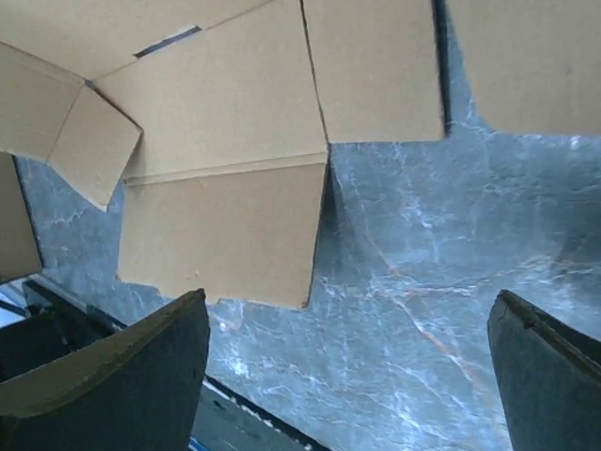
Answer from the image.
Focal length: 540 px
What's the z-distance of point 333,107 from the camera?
About 0.203 meters

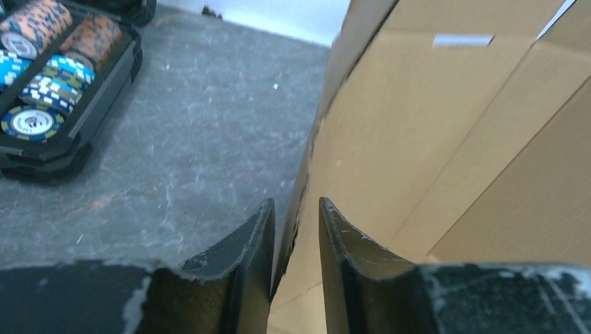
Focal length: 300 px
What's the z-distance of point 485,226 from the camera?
About 0.281 meters

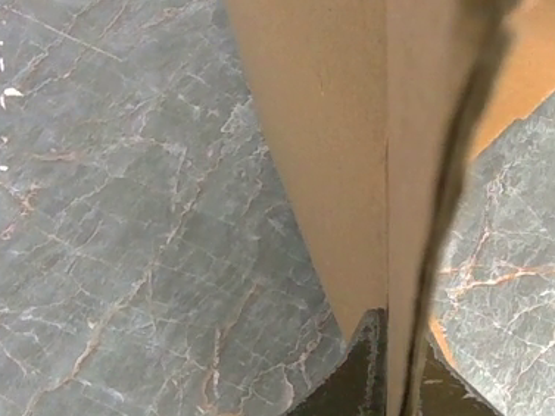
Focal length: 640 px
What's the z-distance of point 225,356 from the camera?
About 0.307 meters

